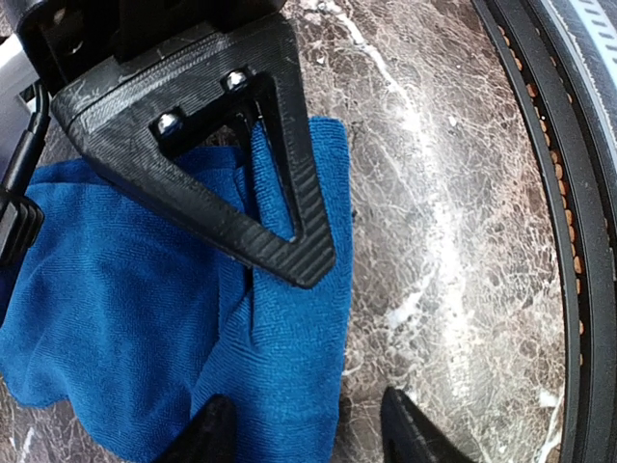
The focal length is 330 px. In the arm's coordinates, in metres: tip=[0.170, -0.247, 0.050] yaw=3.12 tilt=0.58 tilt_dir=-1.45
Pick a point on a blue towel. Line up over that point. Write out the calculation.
Blue towel: pixel (133, 323)
Where the gripper would land: (308, 406)
Error right in the picture ≈ -0.078 m
Error up in the picture ≈ 0.020 m
Picture right, in the arm's axes = (cos(yaw), sin(yaw)) = (cos(3.12), sin(3.12)) = (-1.000, 0.022)
Picture up, in the arm's axes = (-sin(yaw), cos(yaw)) = (-0.022, -1.000)
Move = error right × picture right + error up × picture up = -0.078 × (-1.000, 0.022) + 0.020 × (-0.022, -1.000) = (0.078, -0.022) m
New position = tip + move = (0.170, -0.247) + (0.078, -0.022) = (0.248, -0.269) m
Length of the move = √(0.078² + (-0.022)²) = 0.081 m
Lined up already (within 0.02 m)? 0.081 ≥ 0.02, so no
